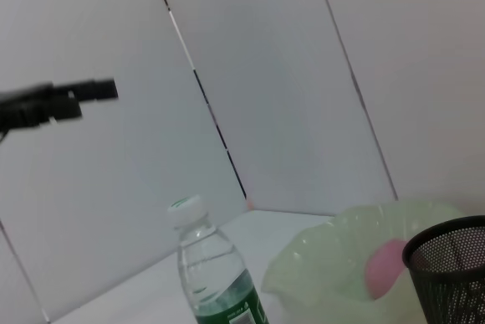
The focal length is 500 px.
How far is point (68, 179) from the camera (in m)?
0.84
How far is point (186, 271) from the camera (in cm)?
44.3
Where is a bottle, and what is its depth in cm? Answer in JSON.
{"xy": [212, 275], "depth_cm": 43.9}
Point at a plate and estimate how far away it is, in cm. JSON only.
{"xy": [335, 259], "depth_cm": 59.1}
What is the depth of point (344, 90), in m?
0.67
